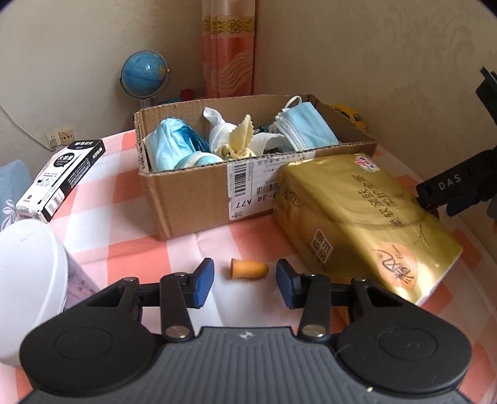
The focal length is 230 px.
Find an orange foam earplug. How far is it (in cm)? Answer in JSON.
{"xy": [252, 269], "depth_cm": 16.0}
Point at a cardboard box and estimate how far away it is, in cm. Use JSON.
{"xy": [194, 199], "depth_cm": 16.3}
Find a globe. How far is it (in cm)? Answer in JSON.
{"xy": [145, 72], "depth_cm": 74.2}
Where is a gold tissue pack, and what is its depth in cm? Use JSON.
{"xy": [351, 222], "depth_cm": 12.7}
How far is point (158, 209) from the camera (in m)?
0.156
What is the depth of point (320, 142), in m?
0.212
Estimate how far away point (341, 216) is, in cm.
13.1
